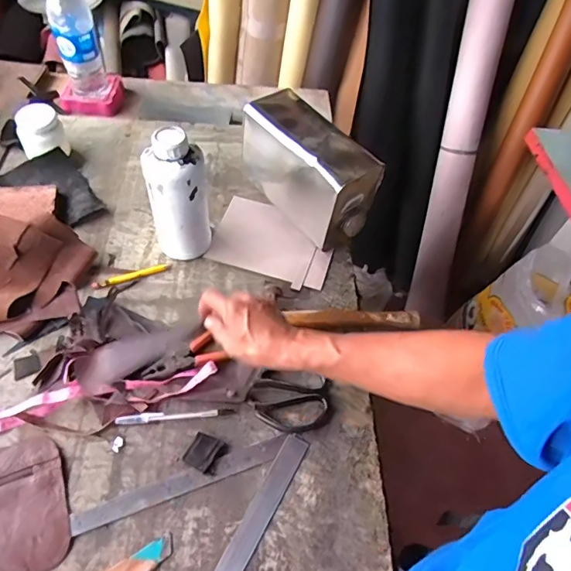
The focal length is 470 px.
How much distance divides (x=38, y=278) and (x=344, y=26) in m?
1.15

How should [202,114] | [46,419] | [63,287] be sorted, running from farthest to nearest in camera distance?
[202,114]
[63,287]
[46,419]

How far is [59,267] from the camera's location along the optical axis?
0.77m

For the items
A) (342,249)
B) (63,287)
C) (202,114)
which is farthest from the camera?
(202,114)

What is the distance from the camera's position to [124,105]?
1055 mm

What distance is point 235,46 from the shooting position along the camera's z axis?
157.9cm

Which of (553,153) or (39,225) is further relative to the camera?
(553,153)

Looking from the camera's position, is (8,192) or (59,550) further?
(8,192)

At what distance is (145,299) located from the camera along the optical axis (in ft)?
2.48

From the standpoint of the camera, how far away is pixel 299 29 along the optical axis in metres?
1.46

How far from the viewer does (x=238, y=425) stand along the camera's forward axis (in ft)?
2.10

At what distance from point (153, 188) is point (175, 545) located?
0.46m

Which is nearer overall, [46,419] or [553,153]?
[46,419]

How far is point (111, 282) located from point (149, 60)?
132.5 cm

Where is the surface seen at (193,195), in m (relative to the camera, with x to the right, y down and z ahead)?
(-0.134, -0.131, 0.688)

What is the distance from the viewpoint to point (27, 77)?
1075mm

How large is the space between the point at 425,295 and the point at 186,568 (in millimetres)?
1313

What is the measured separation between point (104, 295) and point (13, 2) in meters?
1.44

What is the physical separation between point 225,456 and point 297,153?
1.529 ft

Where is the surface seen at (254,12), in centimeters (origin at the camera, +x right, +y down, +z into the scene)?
(-9.6, -85.9, 149.3)

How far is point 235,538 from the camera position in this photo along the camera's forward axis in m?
0.56

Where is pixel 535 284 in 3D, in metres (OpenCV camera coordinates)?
(0.689, -0.003, 1.305)

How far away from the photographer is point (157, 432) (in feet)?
2.05
